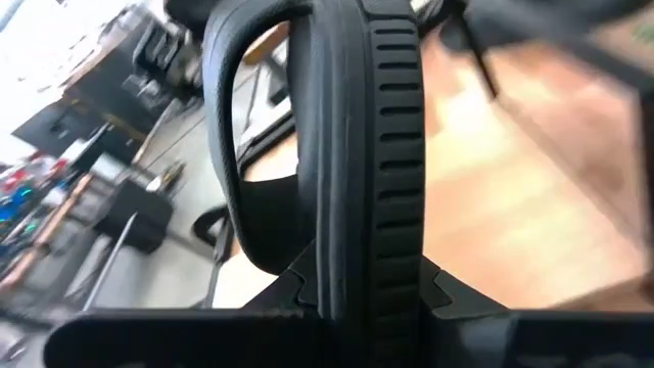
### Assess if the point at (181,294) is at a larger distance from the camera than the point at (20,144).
no

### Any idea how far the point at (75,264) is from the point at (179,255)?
roughly 1.07 metres

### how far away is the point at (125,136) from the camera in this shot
roughly 4.12 metres

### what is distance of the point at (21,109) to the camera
roughly 3.55 metres

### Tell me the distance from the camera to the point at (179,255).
roughly 2.94 metres

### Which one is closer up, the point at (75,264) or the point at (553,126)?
the point at (553,126)

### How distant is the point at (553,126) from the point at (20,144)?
roughly 4.42 metres

